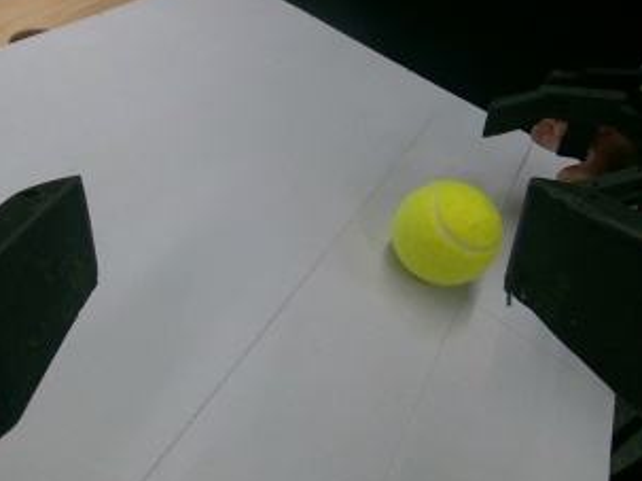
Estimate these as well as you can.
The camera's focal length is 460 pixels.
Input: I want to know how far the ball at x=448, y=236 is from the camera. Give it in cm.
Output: 27.7 cm
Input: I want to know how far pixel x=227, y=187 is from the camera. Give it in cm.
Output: 31.9 cm
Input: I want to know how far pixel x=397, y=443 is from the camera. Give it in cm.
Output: 24.5 cm
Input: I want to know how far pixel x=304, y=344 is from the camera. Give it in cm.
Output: 26.2 cm
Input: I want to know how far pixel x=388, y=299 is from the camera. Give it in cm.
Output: 30.2 cm
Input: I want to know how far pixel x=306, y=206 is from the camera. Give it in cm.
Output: 33.2 cm
